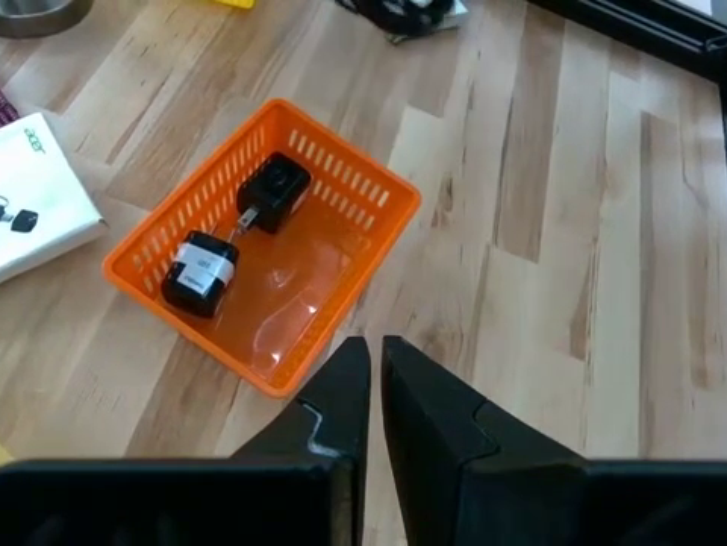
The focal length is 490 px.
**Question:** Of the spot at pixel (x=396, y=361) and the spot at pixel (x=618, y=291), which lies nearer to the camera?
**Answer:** The spot at pixel (x=396, y=361).

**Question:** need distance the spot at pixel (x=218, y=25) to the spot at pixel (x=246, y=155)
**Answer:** 0.168 meters.

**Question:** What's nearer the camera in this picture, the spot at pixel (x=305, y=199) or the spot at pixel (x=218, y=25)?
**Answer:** The spot at pixel (x=305, y=199).

